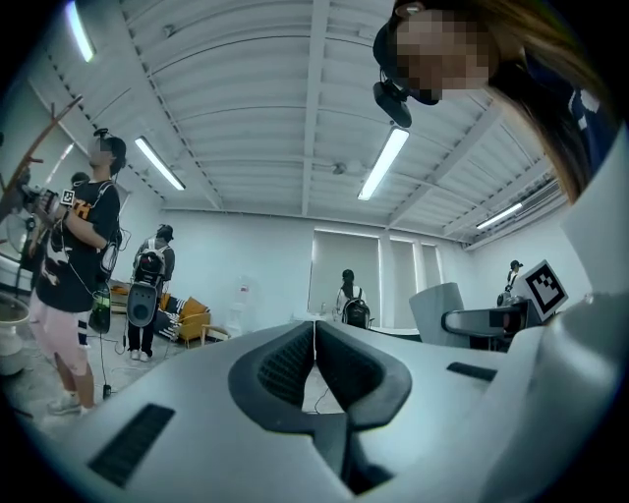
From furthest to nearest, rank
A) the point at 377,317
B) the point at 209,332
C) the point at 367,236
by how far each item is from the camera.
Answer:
1. the point at 367,236
2. the point at 377,317
3. the point at 209,332

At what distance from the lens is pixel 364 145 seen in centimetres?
173.8

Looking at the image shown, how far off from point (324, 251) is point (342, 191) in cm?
139.0

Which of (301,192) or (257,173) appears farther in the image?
(301,192)

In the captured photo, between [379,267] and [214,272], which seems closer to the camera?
[214,272]

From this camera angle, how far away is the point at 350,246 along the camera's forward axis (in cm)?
348.9

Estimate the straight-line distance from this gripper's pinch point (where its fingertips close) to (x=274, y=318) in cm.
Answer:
308.6

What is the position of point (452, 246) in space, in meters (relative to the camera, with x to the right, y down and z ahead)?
(4.311, -0.084, 3.667)

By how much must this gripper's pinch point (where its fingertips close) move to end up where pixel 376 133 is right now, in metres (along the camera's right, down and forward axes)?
(0.778, -1.526, 1.412)

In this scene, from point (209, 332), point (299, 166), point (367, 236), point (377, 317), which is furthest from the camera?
point (367, 236)

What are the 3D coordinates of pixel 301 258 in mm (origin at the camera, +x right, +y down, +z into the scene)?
(-299, 220, 3207)

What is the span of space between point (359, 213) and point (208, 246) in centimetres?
363.1

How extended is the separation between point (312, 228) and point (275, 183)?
1.315 m

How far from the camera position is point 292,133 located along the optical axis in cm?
164.0

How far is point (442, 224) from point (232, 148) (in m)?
4.999

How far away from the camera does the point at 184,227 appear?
10.251ft

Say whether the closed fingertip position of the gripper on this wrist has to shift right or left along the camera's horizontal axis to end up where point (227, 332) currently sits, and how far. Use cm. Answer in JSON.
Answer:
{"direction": "left", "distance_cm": 89.2}

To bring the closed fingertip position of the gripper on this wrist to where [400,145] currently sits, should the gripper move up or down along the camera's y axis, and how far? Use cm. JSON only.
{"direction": "up", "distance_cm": 118.7}

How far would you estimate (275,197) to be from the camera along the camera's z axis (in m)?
3.023

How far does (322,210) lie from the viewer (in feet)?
10.862

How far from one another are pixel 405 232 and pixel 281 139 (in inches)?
143.91

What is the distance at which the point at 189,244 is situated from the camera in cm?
301.1

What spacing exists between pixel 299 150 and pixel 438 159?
2114mm

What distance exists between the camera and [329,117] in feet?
4.634

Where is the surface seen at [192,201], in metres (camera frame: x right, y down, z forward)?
(-3.213, -1.231, 3.138)

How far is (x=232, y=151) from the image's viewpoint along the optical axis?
1.889 m
